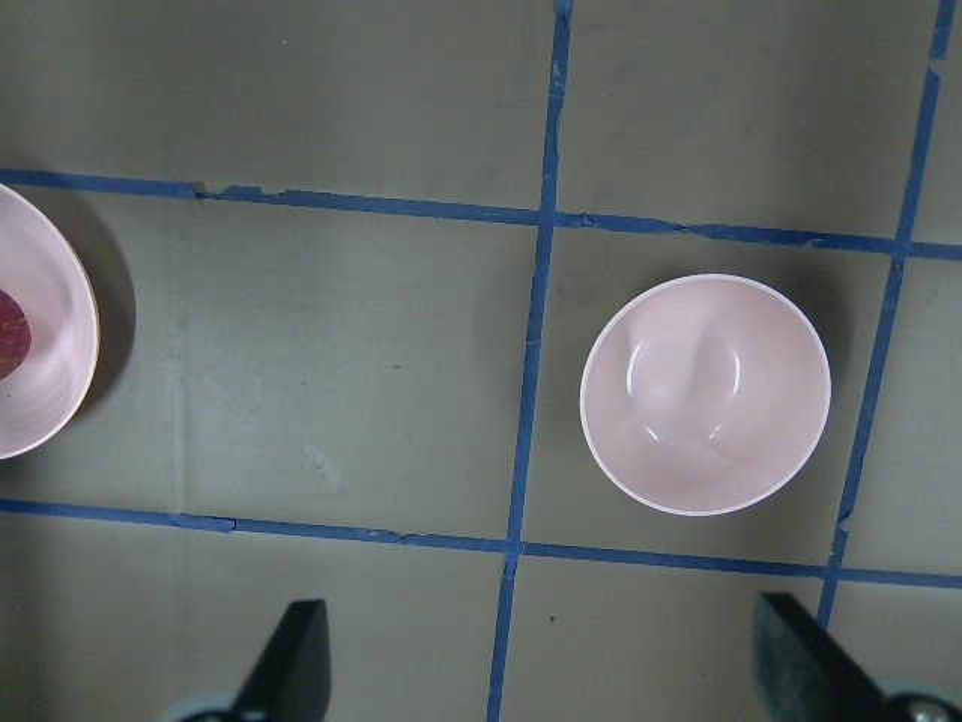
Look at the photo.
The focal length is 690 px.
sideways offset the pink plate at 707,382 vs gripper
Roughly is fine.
Right 14 cm
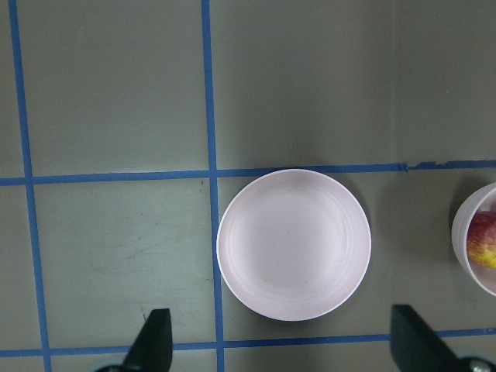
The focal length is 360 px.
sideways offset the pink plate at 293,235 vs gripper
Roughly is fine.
Right 5 cm
